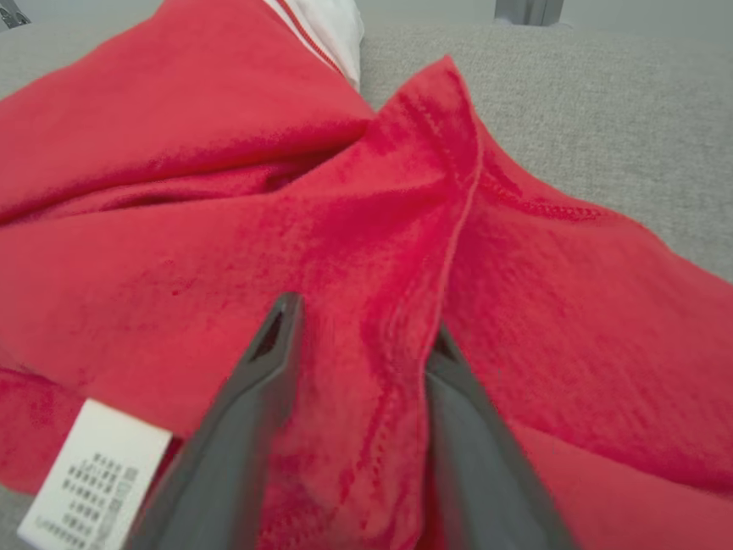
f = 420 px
<question>distance camera the spot at pixel (334, 278)
Give it in mm. Number only.</question>
<answer>113</answer>
<question>Give me the range from the camera to the spot at pixel (381, 40). Give it in mm. Number only.</question>
<answer>245</answer>
<question>camera-to-spot at pixel (718, 143) minus camera-to-spot at pixel (555, 425) in mm? Number only.</question>
<answer>62</answer>
<question>If you stretched a string from the spot at pixel (191, 180) straight to the spot at pixel (381, 40), how long would it be in mm? Number only.</question>
<answer>176</answer>
<question>Quick one: depth of the spot at pixel (367, 332) in mm? Number only.</question>
<answer>105</answer>
<question>Camera-to-spot at pixel (153, 157) range in mm? Number only.</question>
<answer>119</answer>
<question>If you measured straight from the spot at pixel (555, 425) to the spot at pixel (334, 278) with a ruler, what would you get in mm? Number only.</question>
<answer>66</answer>
